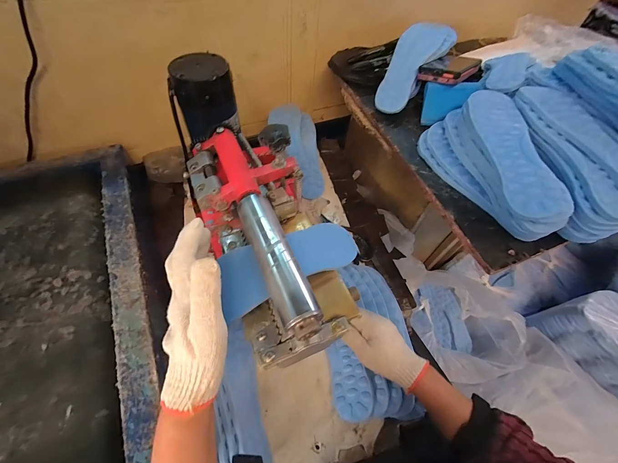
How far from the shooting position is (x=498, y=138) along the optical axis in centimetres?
40.1

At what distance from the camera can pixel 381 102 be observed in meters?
0.539

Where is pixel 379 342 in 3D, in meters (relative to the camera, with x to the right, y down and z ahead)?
(0.099, 0.156, 0.391)

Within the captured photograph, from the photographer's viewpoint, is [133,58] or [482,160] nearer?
[482,160]

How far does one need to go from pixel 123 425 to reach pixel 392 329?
0.357m

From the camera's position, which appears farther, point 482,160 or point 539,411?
point 539,411

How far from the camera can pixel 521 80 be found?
1.623 ft

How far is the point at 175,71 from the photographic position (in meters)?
0.395

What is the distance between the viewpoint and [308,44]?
58.7 centimetres

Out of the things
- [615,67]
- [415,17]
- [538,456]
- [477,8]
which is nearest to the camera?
[538,456]

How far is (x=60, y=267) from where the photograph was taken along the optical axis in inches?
16.62

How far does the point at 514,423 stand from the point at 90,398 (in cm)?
50.9

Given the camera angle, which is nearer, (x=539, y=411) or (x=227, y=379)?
(x=227, y=379)

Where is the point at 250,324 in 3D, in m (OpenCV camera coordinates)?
(-0.061, 0.099, 0.294)

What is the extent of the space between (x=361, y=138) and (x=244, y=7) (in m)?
0.407

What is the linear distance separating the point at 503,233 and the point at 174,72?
53.4cm

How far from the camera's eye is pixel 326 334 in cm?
28.8

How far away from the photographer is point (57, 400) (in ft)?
1.087

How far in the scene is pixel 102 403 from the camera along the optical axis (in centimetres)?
33.7

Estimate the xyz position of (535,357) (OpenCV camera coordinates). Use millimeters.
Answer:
(622, 346, 763)

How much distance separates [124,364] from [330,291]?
0.277 metres

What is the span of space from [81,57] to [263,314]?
51.8 cm

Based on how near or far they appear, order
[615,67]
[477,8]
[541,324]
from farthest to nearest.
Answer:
[541,324] → [477,8] → [615,67]
